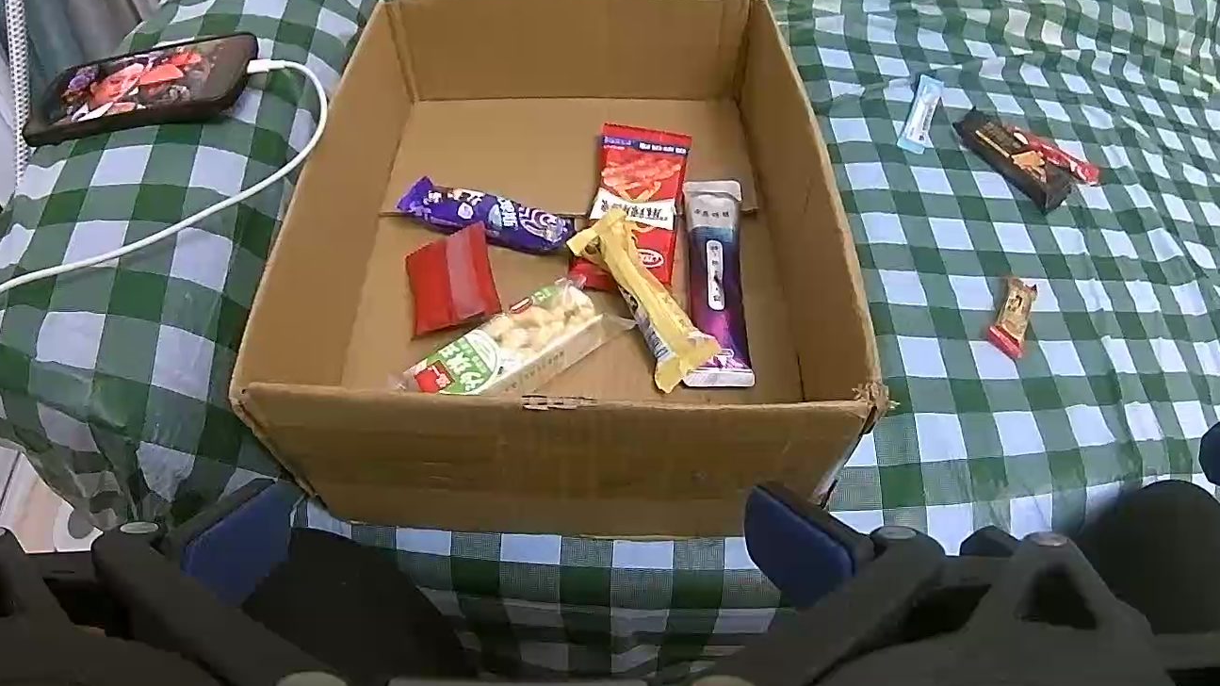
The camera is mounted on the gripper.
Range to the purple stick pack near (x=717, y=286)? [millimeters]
around 404 millimeters
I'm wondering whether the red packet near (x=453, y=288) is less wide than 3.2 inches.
yes
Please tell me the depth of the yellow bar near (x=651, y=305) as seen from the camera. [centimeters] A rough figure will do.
around 38 centimeters
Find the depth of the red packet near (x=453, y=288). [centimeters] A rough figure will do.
around 41 centimeters
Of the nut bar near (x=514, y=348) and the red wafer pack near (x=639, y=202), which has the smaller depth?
the nut bar
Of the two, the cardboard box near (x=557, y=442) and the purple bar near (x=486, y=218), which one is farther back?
the purple bar
